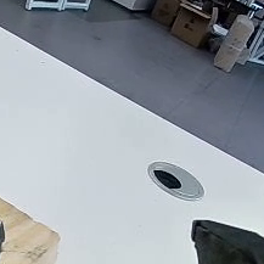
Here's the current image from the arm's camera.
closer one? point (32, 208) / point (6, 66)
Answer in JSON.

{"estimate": "point (32, 208)"}

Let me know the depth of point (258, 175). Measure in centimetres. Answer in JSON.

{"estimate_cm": 44.8}

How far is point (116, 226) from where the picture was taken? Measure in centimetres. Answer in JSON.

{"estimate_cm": 26.0}

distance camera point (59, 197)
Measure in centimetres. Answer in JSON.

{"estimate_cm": 26.4}

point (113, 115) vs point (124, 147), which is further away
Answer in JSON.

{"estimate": "point (113, 115)"}

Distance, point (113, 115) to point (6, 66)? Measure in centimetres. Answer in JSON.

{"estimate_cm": 13.2}

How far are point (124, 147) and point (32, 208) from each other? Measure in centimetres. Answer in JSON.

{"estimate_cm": 15.1}

